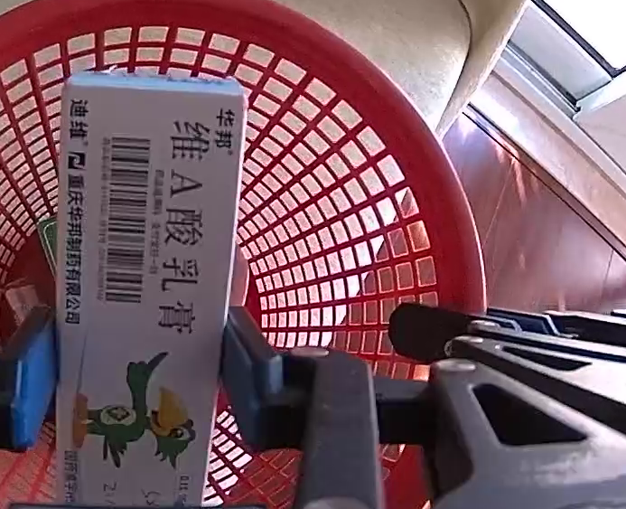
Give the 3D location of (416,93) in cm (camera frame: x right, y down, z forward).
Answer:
(8.5, -12.3, 51.8)

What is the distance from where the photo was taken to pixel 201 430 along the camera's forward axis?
142mm

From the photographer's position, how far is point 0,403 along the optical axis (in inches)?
3.67

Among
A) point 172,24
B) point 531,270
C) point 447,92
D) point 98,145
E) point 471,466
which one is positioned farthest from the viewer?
point 531,270

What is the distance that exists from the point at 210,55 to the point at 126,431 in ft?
0.48

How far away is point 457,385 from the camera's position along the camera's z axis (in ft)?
0.32

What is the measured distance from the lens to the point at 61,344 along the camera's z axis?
0.13 meters

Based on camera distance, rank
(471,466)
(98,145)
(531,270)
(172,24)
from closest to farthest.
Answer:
(471,466)
(98,145)
(172,24)
(531,270)

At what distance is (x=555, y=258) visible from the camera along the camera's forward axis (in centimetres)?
109.9

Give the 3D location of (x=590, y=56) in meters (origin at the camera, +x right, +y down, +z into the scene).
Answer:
(0.499, -0.315, 1.070)

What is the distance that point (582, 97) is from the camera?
1.15 meters

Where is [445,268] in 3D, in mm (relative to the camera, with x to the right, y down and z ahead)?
(49, 6, 246)

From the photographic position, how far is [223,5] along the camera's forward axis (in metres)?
0.22

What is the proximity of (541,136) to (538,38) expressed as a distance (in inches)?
6.58

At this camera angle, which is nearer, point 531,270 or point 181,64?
point 181,64

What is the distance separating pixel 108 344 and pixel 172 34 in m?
0.13

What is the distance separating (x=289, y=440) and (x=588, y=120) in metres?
1.17

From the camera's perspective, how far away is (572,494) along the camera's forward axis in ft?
0.23

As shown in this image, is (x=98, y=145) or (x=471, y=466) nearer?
(x=471, y=466)

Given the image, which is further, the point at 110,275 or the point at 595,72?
the point at 595,72

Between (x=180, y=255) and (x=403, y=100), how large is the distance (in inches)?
5.20

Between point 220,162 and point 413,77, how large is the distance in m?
0.42

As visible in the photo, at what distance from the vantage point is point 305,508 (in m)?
0.07
